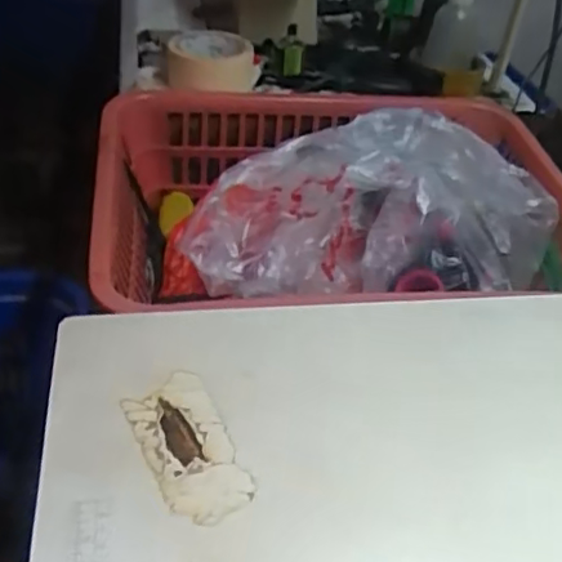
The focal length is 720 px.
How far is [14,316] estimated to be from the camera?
0.844 m

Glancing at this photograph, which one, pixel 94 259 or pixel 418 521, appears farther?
pixel 94 259

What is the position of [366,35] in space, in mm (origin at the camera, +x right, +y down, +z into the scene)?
(123, -352, 1042)

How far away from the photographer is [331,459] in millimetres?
430

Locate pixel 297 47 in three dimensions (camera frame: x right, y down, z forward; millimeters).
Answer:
(19, -283, 879)

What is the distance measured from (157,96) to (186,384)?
441mm

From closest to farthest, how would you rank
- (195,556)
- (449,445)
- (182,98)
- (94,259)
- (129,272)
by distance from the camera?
(195,556) < (449,445) < (94,259) < (129,272) < (182,98)

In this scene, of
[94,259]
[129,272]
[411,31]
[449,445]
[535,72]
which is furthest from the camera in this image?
[411,31]

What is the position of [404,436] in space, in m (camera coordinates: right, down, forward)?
(0.076, 0.095, 0.441)

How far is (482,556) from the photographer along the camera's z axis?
386mm

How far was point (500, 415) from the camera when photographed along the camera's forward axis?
17.76 inches

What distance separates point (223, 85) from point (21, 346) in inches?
15.30

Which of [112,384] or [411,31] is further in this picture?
[411,31]

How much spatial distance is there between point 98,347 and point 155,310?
6.0 centimetres

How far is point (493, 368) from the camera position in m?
0.482

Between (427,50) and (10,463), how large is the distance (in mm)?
769

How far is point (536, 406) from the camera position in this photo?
17.99 inches

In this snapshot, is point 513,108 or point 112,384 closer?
point 112,384

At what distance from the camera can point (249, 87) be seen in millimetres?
861

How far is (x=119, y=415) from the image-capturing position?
0.446 meters

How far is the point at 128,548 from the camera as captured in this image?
0.369 m

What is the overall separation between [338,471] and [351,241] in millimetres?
292

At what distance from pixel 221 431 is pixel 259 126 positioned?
476 millimetres
